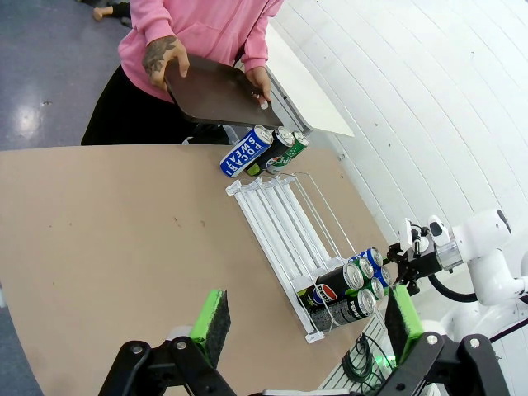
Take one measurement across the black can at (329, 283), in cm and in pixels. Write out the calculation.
Actual span ≈ 5.4 cm
Opposite edges: (325, 274), (337, 299)
Span in the image = √((337 − 325)² + (299 − 274)²) = 28 px
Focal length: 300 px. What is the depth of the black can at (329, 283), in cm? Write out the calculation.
Distance from the camera = focal length × actual span / span in the image = 300 × 5.4 / 28 = 57.9 cm
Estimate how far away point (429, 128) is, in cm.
170.4
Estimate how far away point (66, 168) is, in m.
0.41
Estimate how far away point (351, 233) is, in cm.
94.7
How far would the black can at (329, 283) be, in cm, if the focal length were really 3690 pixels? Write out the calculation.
Distance from the camera = focal length × actual span / span in the image = 3690 × 5.4 / 28 = 711.6 cm
